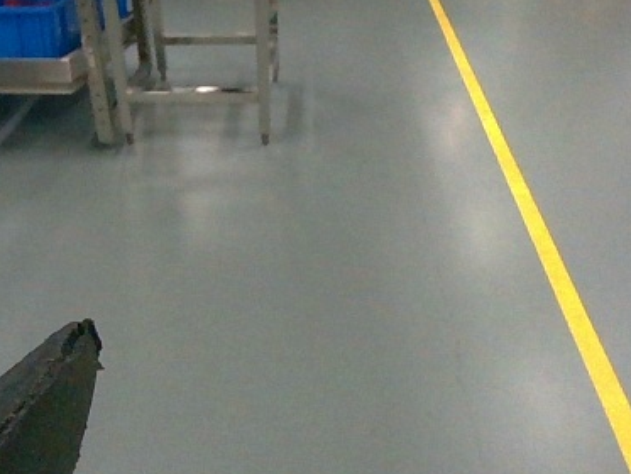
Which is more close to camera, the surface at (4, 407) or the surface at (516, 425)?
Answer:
the surface at (4, 407)
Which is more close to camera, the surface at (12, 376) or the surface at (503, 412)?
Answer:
the surface at (12, 376)
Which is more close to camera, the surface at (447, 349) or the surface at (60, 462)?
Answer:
the surface at (60, 462)
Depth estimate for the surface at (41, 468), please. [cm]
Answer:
about 8.5 cm
